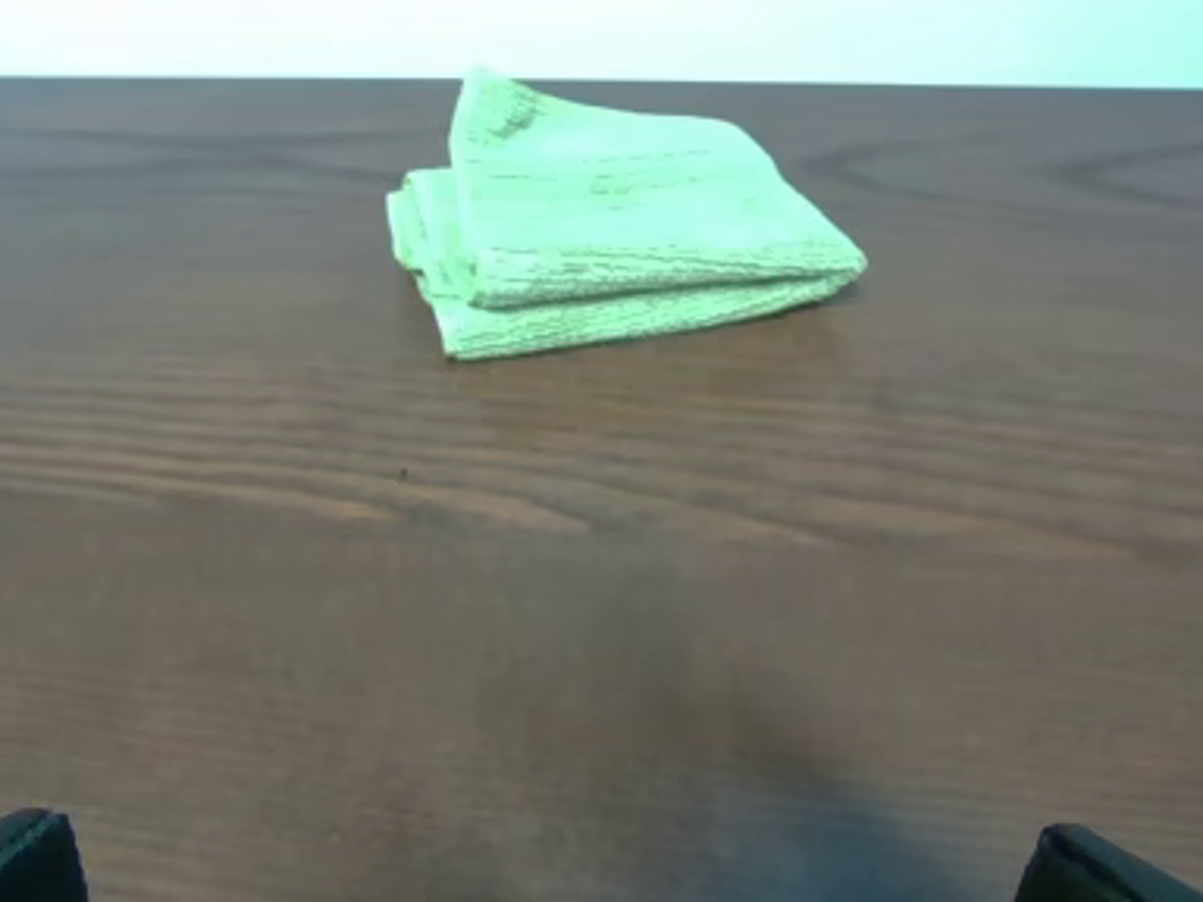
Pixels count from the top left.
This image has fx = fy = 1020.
Question: Can you estimate how wide the cloth actually is in inches?
Answer: 6.0in

